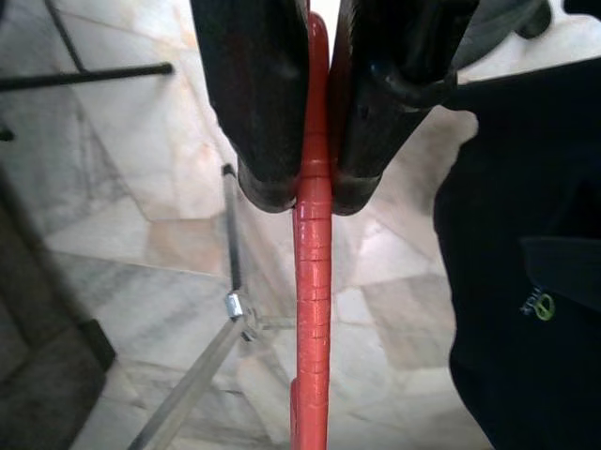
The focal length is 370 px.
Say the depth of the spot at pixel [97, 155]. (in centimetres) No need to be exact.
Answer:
83 centimetres
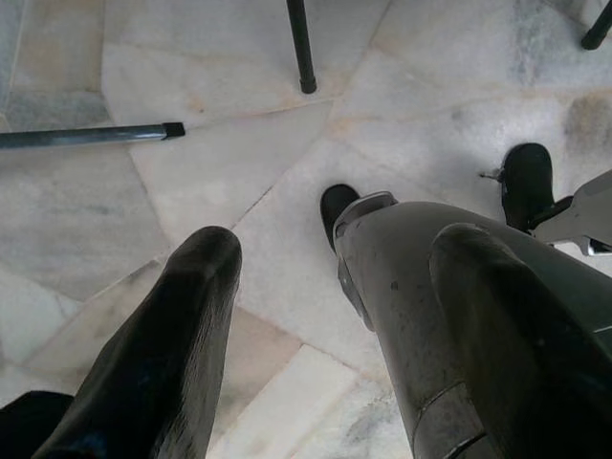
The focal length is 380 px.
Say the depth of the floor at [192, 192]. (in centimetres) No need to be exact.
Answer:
59 centimetres
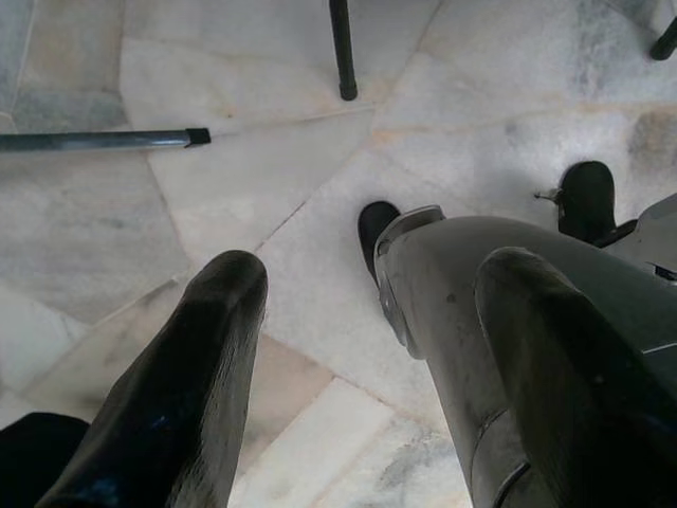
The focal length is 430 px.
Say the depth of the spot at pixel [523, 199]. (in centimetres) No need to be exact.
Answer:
58 centimetres
